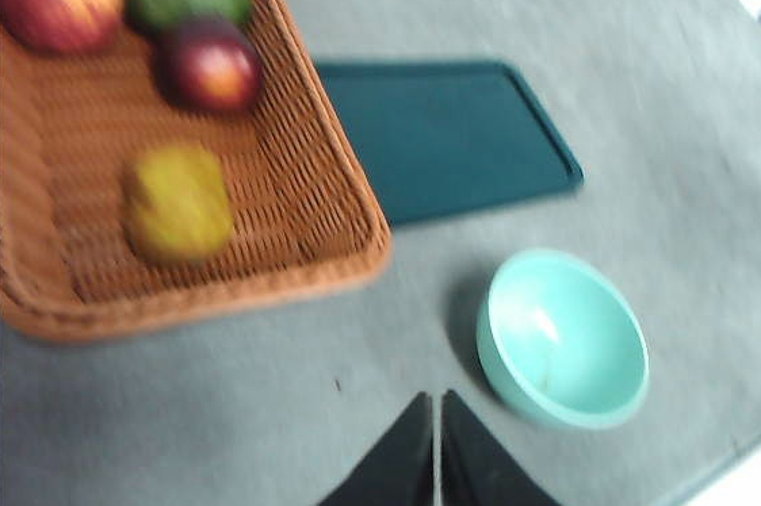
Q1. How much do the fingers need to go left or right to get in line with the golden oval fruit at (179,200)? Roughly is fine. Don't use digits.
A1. left: fourteen centimetres

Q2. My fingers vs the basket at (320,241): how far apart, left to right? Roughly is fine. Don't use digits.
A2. left: seven centimetres

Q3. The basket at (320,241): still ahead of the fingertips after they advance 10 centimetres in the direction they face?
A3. yes

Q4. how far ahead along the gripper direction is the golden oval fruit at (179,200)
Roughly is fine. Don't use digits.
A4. twenty-one centimetres

